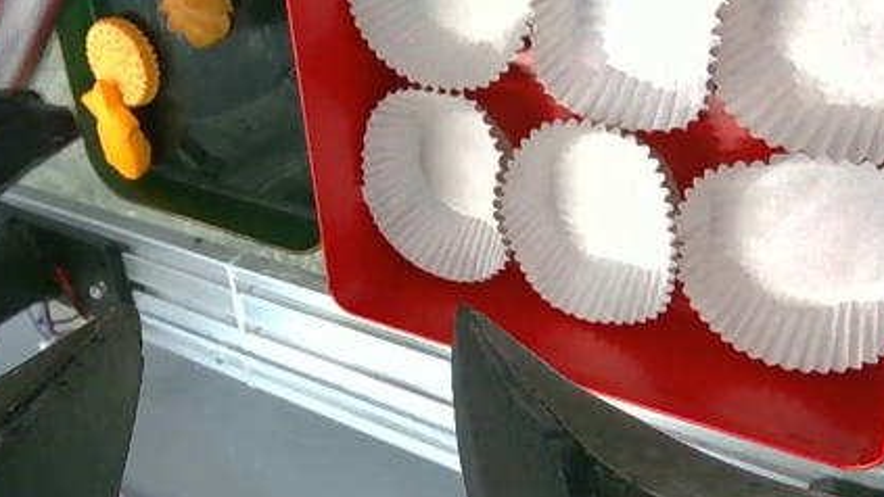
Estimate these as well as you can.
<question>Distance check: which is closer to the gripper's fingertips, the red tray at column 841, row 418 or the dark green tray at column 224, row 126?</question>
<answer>The red tray</answer>
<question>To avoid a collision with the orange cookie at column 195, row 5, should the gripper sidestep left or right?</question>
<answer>Right</answer>
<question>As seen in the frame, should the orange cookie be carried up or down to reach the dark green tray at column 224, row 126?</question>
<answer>Down</answer>
